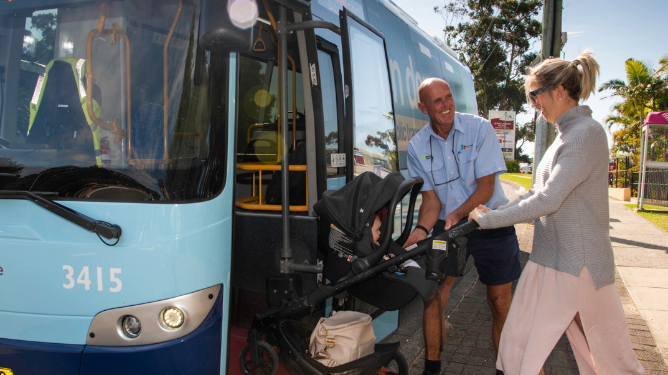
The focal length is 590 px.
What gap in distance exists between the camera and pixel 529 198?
312 centimetres

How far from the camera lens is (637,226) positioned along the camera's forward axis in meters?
13.8

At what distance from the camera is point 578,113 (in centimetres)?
314

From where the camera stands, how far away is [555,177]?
3.05 meters

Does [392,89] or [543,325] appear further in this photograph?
[392,89]

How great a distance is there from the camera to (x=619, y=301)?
3.08m

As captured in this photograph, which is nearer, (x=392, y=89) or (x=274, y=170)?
(x=274, y=170)

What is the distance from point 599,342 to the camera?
310 centimetres

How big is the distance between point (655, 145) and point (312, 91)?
1843cm

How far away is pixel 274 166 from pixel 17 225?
193cm

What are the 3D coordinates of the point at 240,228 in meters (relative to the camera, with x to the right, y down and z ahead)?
(-0.66, 0.29, 4.07)

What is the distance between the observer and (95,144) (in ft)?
9.14

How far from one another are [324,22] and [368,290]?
1629 mm

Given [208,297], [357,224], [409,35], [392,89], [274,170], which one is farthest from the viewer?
[409,35]

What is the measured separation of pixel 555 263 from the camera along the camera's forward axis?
3.13 m

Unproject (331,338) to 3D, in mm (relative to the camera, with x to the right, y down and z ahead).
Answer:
(-19, 917, 3553)

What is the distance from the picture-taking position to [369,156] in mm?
5128

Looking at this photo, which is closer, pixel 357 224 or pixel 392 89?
pixel 357 224

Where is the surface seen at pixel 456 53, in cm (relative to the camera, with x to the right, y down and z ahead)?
(235, -259, 1170)

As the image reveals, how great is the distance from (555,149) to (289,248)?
155 centimetres

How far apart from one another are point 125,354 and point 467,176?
99.9 inches

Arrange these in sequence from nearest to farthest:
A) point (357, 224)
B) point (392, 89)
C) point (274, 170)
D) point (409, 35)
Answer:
point (357, 224) → point (274, 170) → point (392, 89) → point (409, 35)

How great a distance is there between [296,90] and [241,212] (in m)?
1.04
